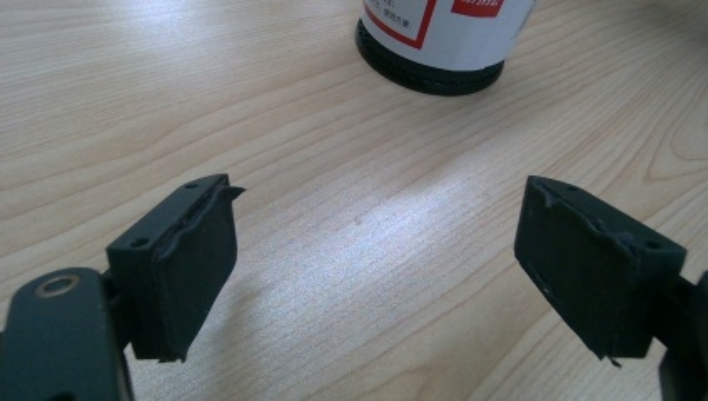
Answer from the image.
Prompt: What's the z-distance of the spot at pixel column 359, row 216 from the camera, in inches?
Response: approximately 5.4 in

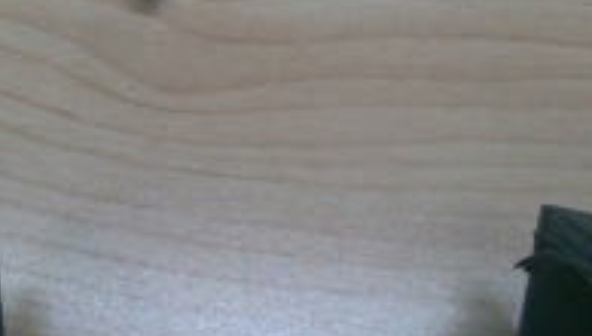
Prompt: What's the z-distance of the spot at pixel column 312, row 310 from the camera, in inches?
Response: approximately 4.2 in

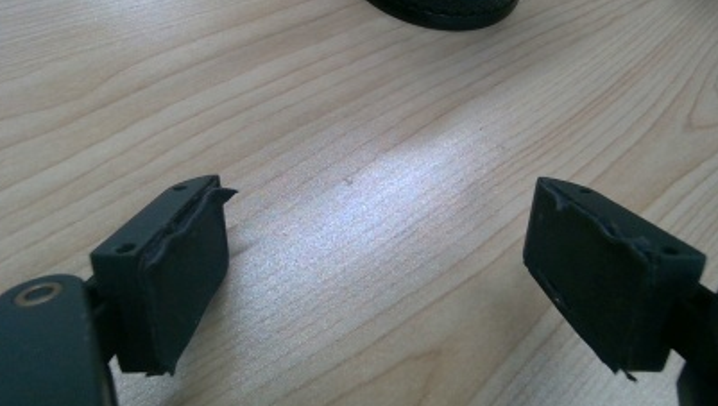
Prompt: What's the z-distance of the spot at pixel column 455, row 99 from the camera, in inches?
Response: approximately 5.7 in

